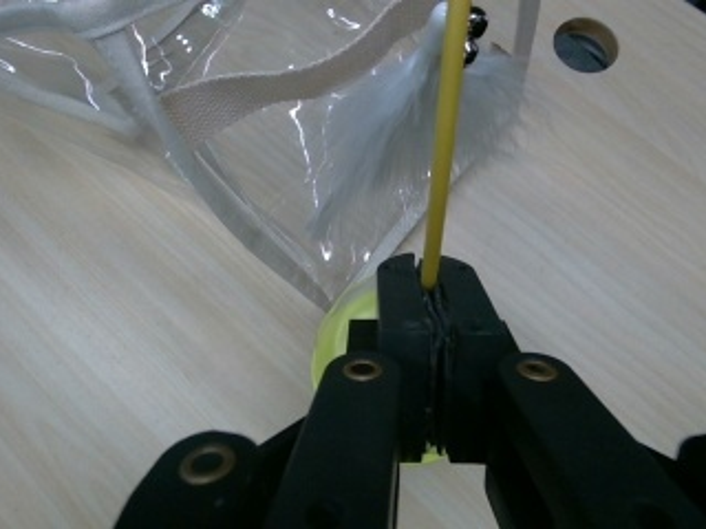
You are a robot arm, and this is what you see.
Between point (x=298, y=375) and point (x=396, y=309), how far is it, in mm? Roughly 229 millimetres.
Quick one: depth of point (x=248, y=501), in mm? Looks like 55 millimetres.
Give me the depth of point (x=623, y=395). Measure in mm. Depth: 290 millimetres.
Depth to point (x=647, y=157), please. Measure in mm. 327 millimetres.
Relative to the camera, is point (x=396, y=309) farther off than point (x=243, y=329)? (yes/no) no
I need the actual distance from point (x=574, y=135) to point (x=623, y=395), not the on-screen one. Measure in mm. Looks like 180 millimetres.
distance point (x=647, y=157) and point (x=243, y=329)
Measure in mm. I get 303 millimetres.
Estimate how far from the lens point (x=574, y=135) is. Measure in mm. Roughly 334 millimetres.
